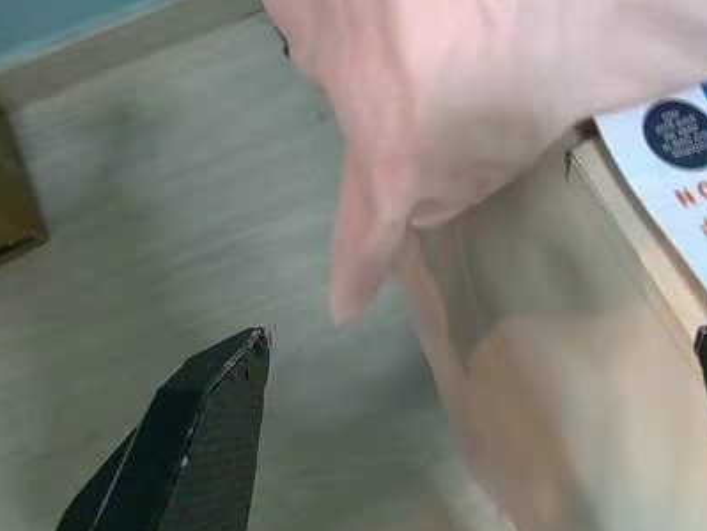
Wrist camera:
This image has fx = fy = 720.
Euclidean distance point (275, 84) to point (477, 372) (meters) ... 0.649
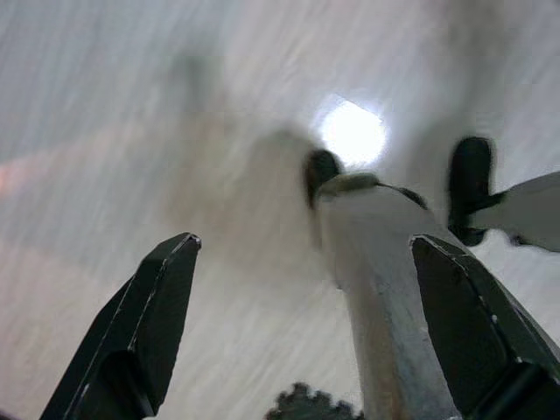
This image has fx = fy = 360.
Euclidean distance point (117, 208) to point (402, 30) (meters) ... 0.604
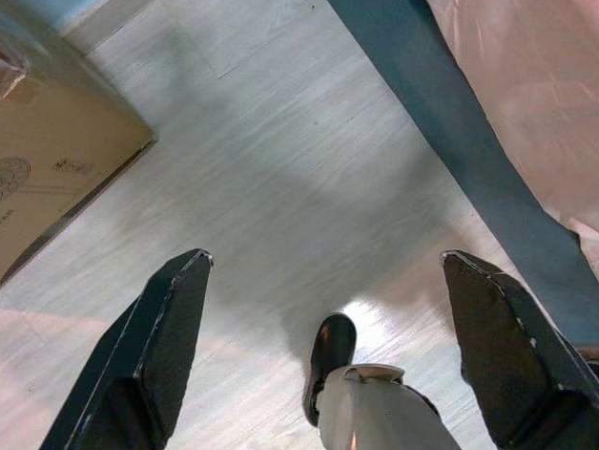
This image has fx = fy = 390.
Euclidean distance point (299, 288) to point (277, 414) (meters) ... 0.221
